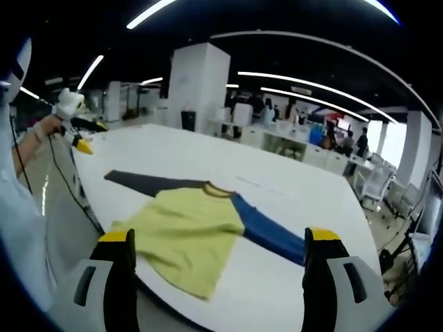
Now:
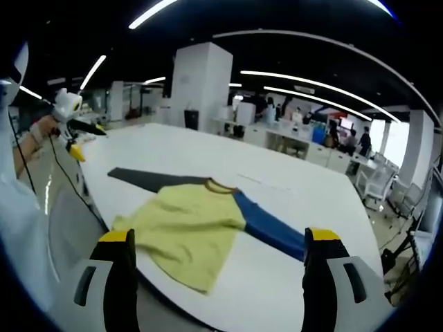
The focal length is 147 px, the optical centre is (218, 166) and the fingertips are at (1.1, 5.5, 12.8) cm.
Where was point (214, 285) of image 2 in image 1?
[214, 291]
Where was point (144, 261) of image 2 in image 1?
[142, 267]
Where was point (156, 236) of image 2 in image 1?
[154, 241]
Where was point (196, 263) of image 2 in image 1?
[195, 270]
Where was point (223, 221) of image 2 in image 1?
[222, 226]
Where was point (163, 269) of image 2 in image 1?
[162, 276]
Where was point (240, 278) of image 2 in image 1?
[240, 284]
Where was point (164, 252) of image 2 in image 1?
[163, 259]
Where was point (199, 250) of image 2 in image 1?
[198, 256]
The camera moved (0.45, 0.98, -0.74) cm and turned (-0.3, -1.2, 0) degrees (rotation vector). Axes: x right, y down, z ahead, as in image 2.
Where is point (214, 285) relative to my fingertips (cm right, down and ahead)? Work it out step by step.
Same point in image 1: (214, 291)
Lens distortion: too large to triangulate
Depth ≈ 22.1 cm
Right of the camera ≈ -0.8 cm
Down from the camera ≈ 23.8 cm
From the fingertips = (right, down, depth) - fingertips = (-0.8, 23.8, 22.1) - (1.1, 5.5, 12.8) = (-1.9, 18.3, 9.3) cm
If I closed now, would that point be between the fingertips? no
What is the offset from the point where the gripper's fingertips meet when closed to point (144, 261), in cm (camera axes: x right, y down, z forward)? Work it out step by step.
Same point in image 1: (142, 267)
Lens distortion: too large to triangulate
Depth ≈ 24.3 cm
Right of the camera ≈ -16.4 cm
Down from the camera ≈ 21.0 cm
From the fingertips = (right, down, depth) - fingertips = (-16.4, 21.0, 24.3) - (1.1, 5.5, 12.8) = (-17.5, 15.5, 11.5) cm
If I closed now, would that point be between the fingertips? no
